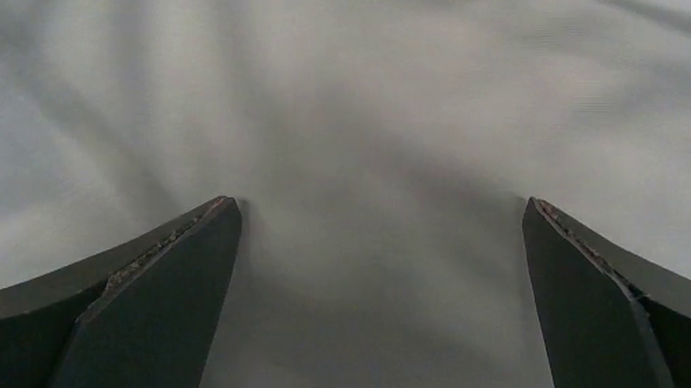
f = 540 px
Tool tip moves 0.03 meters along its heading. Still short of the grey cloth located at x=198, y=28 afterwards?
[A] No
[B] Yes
[B] Yes
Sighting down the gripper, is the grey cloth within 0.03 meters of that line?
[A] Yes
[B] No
[B] No
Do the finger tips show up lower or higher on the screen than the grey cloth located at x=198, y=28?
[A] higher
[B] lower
[B] lower
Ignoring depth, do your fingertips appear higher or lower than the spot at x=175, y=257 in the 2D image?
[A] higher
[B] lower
[A] higher
